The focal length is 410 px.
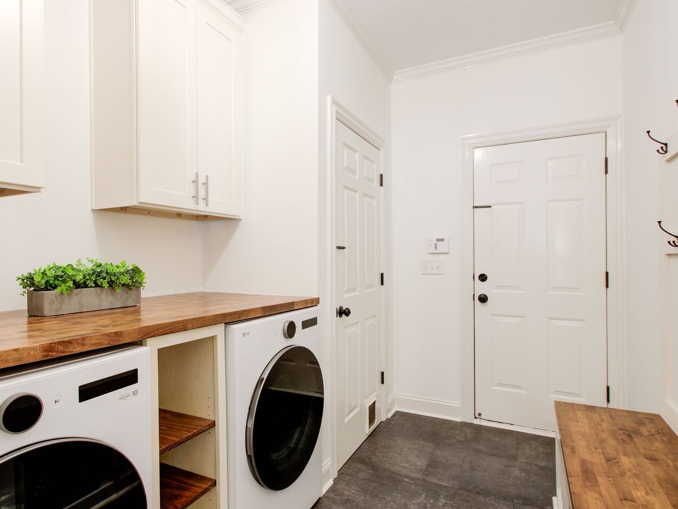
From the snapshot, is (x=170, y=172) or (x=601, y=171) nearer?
(x=170, y=172)

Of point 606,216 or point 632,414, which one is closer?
point 632,414

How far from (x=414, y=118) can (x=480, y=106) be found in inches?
18.7

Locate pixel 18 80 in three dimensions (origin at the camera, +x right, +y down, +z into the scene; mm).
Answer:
(-992, -538, 1196)

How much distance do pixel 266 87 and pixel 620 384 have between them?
2793 millimetres

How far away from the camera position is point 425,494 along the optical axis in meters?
2.06

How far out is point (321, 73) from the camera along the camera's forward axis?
2.11 metres

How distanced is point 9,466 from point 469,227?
281 centimetres

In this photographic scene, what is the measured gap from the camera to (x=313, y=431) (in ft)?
6.02

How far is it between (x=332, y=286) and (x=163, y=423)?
106 centimetres

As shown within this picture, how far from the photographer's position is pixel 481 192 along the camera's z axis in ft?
9.87

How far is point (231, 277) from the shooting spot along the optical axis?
7.33 feet

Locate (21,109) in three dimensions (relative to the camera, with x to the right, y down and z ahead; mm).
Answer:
(-992, -452, 1208)

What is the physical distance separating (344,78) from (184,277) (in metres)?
1.46

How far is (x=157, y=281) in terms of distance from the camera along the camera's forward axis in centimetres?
203

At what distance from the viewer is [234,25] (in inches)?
82.7

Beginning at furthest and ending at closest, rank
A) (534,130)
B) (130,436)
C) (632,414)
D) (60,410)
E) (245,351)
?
(534,130) → (632,414) → (245,351) → (130,436) → (60,410)

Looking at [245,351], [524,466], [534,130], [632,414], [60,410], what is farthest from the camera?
[534,130]

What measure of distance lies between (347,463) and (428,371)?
1054 millimetres

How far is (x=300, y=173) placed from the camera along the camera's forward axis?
207 cm

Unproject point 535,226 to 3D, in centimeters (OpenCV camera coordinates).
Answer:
(133, -19, 287)

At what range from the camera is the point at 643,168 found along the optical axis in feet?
7.57

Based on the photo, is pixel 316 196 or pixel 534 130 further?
pixel 534 130
